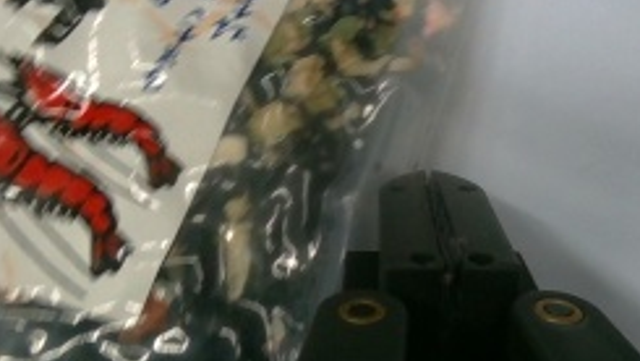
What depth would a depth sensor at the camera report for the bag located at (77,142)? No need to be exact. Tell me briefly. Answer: About 5 inches from the camera.
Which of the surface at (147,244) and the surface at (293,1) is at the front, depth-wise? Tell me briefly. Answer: Closer: the surface at (147,244)
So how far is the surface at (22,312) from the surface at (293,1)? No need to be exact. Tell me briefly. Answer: Estimated: 4 inches.
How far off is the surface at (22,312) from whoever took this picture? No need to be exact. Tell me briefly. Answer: 4 inches or so.
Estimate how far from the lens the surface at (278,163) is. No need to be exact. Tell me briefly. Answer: Its depth is about 5 inches.
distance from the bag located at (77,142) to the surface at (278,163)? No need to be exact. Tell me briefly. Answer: Estimated: 2 inches.
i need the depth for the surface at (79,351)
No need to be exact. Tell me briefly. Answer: Close to 4 inches.
